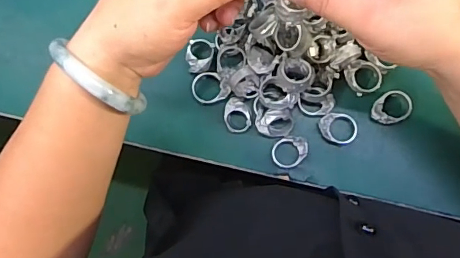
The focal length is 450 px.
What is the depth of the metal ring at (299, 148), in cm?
36.4
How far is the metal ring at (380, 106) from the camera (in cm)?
35.8
